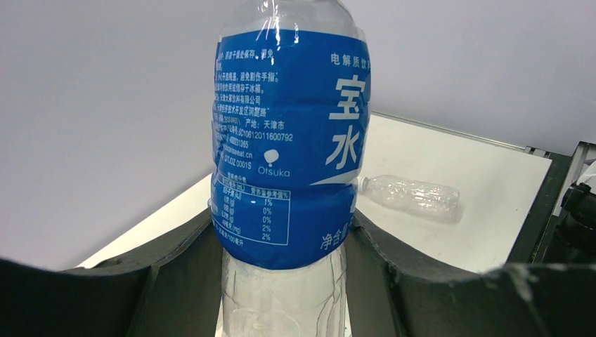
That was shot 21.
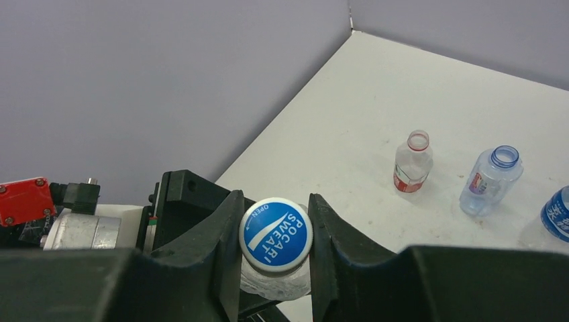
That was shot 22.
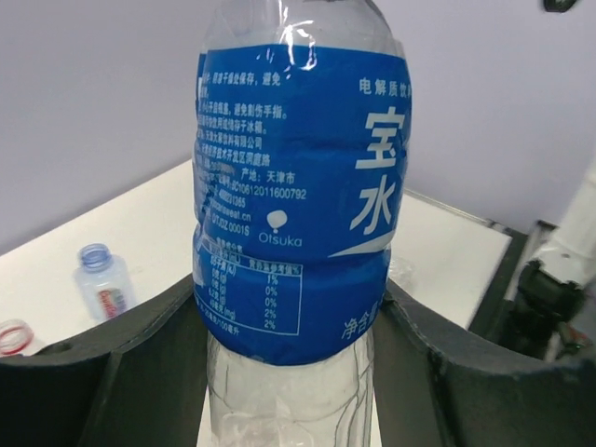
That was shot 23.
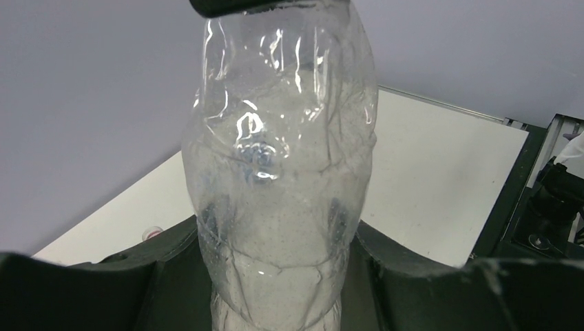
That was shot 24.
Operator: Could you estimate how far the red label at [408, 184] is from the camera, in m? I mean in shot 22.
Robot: 0.526
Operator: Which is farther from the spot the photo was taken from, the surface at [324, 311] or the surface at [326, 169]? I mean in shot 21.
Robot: surface at [324, 311]
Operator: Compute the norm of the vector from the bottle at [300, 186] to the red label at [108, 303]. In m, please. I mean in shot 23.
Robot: 0.467
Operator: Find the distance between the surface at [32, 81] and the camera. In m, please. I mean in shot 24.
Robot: 0.524
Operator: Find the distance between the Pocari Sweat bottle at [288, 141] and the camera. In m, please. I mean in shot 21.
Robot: 0.083
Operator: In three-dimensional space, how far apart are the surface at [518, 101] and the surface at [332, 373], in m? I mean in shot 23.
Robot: 0.787
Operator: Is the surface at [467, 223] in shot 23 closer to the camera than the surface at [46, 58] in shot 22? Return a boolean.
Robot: False
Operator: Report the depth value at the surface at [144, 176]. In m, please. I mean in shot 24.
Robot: 0.778
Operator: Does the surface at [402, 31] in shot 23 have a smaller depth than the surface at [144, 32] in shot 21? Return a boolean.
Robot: False
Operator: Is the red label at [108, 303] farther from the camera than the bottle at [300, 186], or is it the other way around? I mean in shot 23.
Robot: red label
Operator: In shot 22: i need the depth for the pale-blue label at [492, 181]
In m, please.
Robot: 0.411
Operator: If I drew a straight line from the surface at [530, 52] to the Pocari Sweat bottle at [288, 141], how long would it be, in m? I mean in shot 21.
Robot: 0.806
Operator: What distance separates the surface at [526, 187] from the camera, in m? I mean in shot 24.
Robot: 0.578
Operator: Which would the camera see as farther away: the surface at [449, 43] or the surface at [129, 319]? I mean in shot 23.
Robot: surface at [449, 43]
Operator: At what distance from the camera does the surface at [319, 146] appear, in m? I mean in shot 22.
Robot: 0.701
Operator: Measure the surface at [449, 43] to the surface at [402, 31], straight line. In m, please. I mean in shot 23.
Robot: 0.098
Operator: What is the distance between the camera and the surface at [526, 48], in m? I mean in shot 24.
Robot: 0.649
